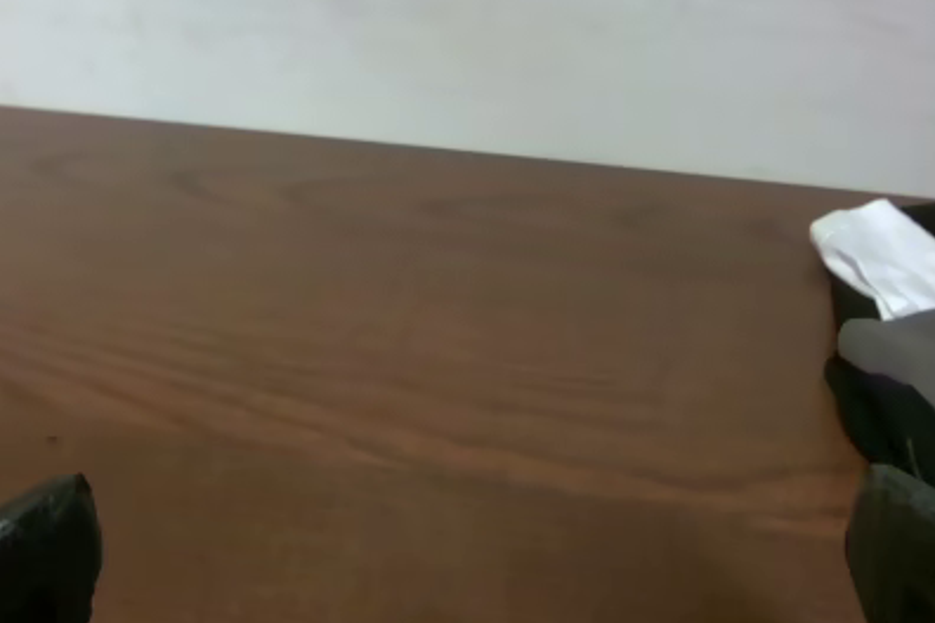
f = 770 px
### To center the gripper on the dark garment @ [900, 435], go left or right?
The dark garment @ [900, 435]? right.

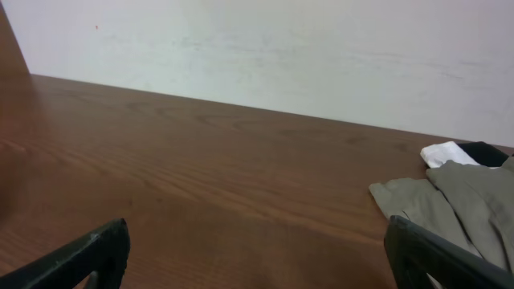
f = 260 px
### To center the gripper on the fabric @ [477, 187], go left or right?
The fabric @ [477, 187]? right.

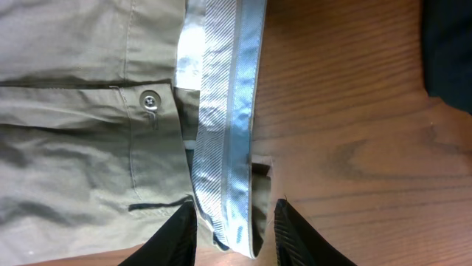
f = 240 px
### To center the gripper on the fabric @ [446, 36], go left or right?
The fabric @ [446, 36]? right.

